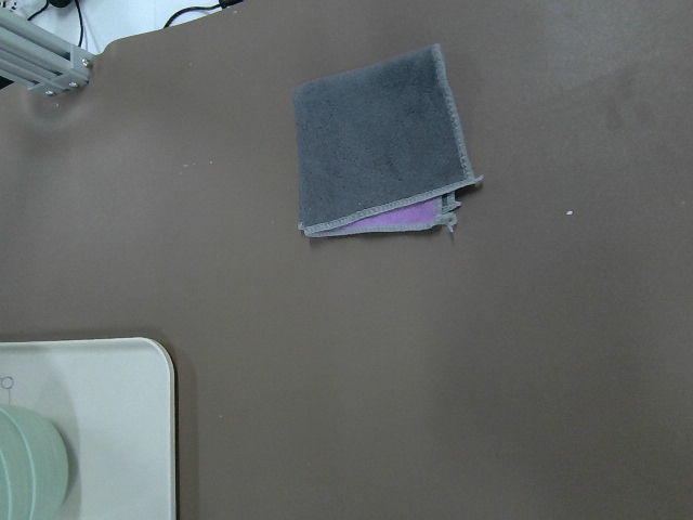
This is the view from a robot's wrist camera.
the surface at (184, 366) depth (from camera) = 43.0 centimeters.
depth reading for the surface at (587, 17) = 32.6 centimeters.
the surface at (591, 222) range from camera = 31.5 centimeters.
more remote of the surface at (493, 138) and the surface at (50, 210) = The surface at (50, 210).
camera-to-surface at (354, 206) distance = 37.1 centimeters.
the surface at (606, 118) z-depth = 31.7 centimeters.
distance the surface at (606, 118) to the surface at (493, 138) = 7.0 centimeters.
